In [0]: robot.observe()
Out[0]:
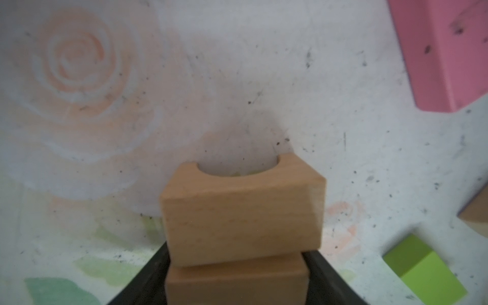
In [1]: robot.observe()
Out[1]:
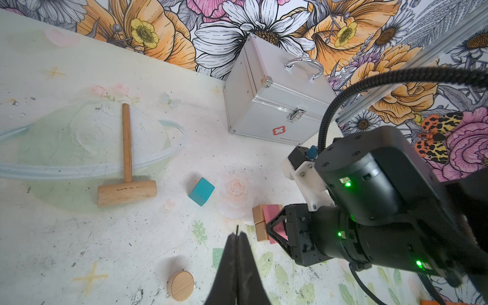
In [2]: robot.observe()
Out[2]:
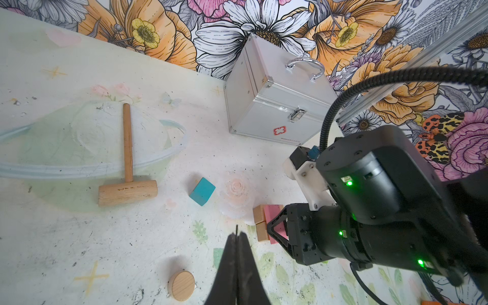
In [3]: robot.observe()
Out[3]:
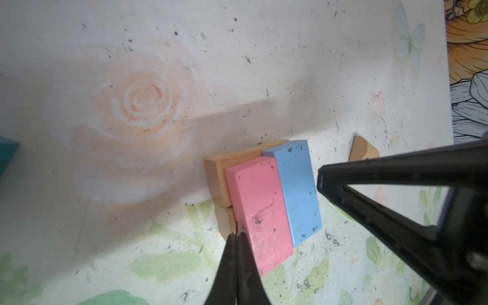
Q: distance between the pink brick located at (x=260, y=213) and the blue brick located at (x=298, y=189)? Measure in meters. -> 0.031
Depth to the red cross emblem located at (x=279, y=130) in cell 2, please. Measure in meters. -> 0.453
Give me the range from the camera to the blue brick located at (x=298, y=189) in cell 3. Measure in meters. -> 0.111
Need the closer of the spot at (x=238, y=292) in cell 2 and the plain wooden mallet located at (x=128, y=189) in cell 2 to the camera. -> spot at (x=238, y=292) in cell 2
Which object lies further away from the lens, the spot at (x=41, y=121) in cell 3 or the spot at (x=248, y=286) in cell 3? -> spot at (x=41, y=121) in cell 3
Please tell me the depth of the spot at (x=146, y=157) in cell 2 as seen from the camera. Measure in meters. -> 0.307
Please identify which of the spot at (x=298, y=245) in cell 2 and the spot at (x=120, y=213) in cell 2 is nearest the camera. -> spot at (x=298, y=245) in cell 2
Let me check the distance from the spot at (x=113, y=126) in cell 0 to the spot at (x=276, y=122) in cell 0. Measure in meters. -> 0.076
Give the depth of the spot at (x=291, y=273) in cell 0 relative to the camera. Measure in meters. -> 0.066
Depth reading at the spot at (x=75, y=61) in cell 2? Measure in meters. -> 0.332
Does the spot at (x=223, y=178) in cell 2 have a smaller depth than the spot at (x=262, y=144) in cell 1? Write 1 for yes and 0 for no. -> 1
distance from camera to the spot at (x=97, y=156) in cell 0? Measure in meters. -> 0.082
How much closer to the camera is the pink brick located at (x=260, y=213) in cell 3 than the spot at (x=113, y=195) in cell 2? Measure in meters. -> 0.138
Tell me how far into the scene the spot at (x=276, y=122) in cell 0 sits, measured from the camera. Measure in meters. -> 0.084
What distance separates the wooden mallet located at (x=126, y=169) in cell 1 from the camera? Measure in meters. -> 0.269
